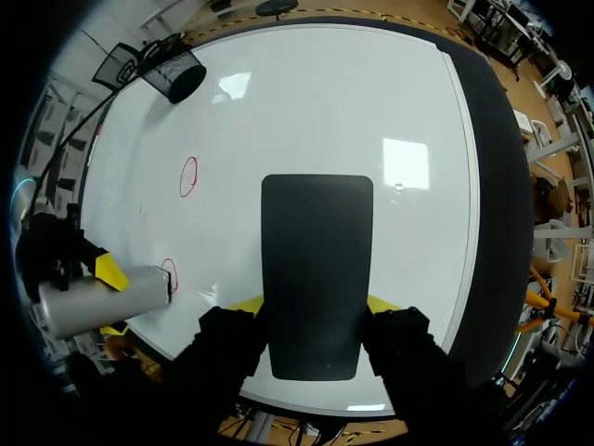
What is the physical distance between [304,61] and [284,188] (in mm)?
228

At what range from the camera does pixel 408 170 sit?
17.4 cm

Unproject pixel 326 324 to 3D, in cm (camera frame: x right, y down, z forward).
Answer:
(0.8, 4.9, 8.6)

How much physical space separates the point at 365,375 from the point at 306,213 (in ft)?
0.691

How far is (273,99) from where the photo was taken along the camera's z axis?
19.6cm

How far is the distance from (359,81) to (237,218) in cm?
21.5

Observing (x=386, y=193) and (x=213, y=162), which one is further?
(x=213, y=162)

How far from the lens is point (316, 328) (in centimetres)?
8.6

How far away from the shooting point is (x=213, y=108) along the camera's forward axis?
20.7 centimetres

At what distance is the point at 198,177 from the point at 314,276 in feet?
0.648

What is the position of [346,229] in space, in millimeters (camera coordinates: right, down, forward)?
(16, 3, 84)

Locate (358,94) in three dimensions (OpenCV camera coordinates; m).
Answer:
(0.056, -0.147, 0.184)

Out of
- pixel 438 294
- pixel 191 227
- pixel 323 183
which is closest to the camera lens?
pixel 323 183

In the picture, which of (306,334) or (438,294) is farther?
(438,294)

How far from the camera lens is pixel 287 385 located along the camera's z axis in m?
0.179

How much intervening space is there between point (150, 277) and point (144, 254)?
7.6 cm

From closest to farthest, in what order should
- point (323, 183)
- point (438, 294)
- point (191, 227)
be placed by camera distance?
point (323, 183)
point (438, 294)
point (191, 227)

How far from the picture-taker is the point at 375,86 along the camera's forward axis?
0.597ft

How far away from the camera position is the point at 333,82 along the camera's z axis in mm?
188

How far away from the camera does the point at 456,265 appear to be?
16.3 centimetres

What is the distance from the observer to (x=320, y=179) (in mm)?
83

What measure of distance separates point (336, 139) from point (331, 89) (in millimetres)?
71

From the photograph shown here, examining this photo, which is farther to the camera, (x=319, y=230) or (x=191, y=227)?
(x=191, y=227)
